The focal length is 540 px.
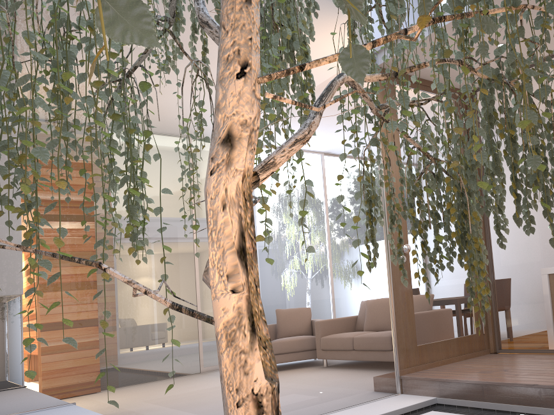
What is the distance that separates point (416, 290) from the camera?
4170mm

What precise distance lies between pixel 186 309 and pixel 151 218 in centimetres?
231

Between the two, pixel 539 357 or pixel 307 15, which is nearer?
pixel 307 15

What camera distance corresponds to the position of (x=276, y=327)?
3.56m

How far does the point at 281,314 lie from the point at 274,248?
44cm

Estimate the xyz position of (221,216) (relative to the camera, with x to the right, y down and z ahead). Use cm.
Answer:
(-9, 2, 99)

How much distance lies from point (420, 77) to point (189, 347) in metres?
2.86

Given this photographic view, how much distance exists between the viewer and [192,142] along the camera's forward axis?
3.54 m

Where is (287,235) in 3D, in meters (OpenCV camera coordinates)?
(0.07, 0.19, 3.72)

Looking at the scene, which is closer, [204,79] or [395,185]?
[204,79]

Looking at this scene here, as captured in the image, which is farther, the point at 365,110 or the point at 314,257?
the point at 314,257

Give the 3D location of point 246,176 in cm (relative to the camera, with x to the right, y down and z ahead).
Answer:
(-5, -5, 102)

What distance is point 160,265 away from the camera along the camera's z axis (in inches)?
130

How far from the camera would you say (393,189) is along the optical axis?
76.2 inches

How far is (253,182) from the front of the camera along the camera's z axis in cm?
105

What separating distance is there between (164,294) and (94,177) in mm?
723

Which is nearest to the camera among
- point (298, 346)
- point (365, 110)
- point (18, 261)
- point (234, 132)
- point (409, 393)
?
point (234, 132)

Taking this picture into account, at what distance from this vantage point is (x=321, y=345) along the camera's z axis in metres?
3.68

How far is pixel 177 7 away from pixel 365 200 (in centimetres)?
92

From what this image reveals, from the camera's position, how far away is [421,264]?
13.9 feet

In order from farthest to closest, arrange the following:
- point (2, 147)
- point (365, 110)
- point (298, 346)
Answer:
point (298, 346)
point (365, 110)
point (2, 147)

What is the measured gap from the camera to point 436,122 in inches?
66.7

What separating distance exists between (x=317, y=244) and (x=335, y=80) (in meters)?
2.55
